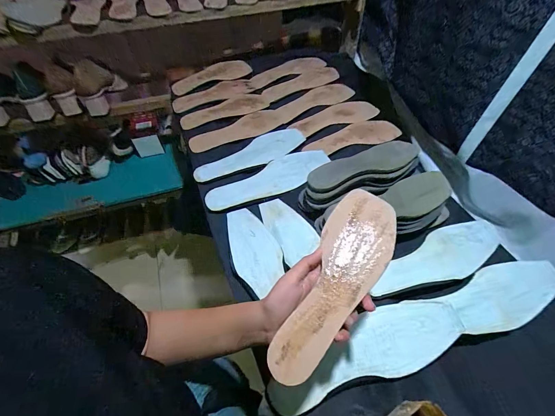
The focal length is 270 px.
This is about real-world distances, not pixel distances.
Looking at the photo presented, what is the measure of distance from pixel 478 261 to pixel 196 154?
0.608 metres

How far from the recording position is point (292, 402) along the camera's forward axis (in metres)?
0.352

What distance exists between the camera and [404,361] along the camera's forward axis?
14.62 inches

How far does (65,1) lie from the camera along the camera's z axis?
2.454 feet

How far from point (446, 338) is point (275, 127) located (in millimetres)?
546

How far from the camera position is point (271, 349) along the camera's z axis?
281mm

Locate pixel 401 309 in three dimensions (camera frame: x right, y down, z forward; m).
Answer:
(0.184, 0.151, 0.405)

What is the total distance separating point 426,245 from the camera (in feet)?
1.579

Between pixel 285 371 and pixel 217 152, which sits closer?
pixel 285 371

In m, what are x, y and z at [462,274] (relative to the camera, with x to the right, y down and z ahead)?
(0.304, 0.109, 0.447)

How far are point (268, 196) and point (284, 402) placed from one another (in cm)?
34.4

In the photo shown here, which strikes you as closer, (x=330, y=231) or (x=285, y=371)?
(x=285, y=371)

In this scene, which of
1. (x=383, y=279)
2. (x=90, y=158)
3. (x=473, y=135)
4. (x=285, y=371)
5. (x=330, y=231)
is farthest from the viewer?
(x=90, y=158)

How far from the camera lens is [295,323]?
0.955 ft

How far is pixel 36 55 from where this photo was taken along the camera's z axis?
27.54 inches

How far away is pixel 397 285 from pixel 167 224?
99.2cm

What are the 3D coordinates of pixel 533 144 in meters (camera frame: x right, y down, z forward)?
(0.534, -0.132, 0.566)

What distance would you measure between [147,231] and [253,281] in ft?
3.056

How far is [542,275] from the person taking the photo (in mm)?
444

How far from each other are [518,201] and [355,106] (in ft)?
1.452

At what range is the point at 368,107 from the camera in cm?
70.2

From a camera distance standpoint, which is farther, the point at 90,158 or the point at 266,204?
the point at 90,158

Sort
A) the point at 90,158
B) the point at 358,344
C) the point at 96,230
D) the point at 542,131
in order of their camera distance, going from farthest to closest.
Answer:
1. the point at 96,230
2. the point at 90,158
3. the point at 542,131
4. the point at 358,344
